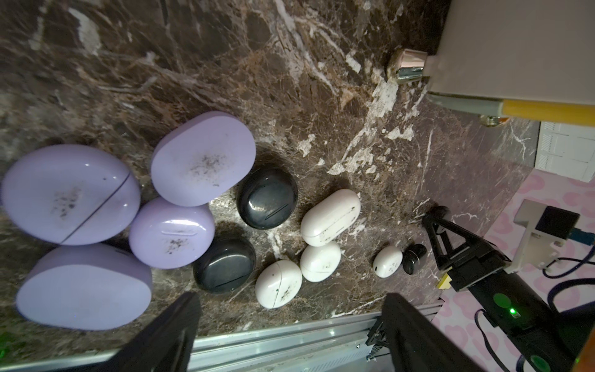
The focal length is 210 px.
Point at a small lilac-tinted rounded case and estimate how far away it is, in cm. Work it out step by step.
Location: (203, 157)
Edges: (156, 189), (248, 129)
Span in pixels = sqrt((248 - 156)^2 + (189 - 129)^2) = 110 px
Real span ≈ 5.7 cm
Distance from the camera = focal length * real span / span in pixels = 210 * 5.7 / 110 = 10.9 cm
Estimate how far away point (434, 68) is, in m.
0.152
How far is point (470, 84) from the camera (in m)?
0.115
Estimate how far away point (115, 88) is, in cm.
10.4
